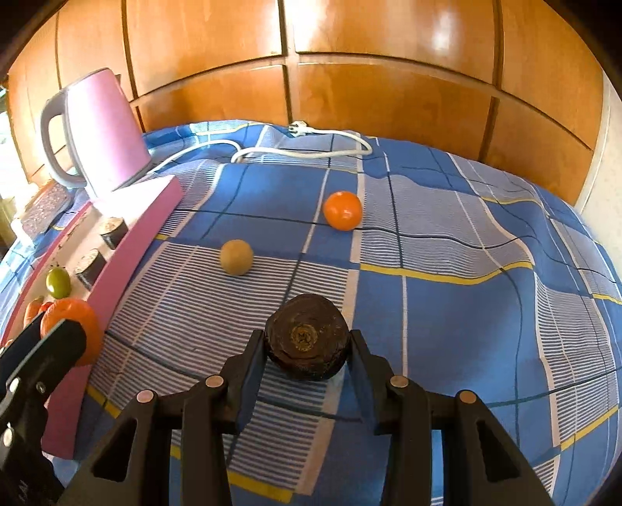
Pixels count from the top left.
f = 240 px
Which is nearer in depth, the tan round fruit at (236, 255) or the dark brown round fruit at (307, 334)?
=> Going with the dark brown round fruit.
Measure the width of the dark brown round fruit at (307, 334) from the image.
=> That'd be about 39 millimetres.
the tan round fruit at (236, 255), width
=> I'd estimate 25 millimetres.
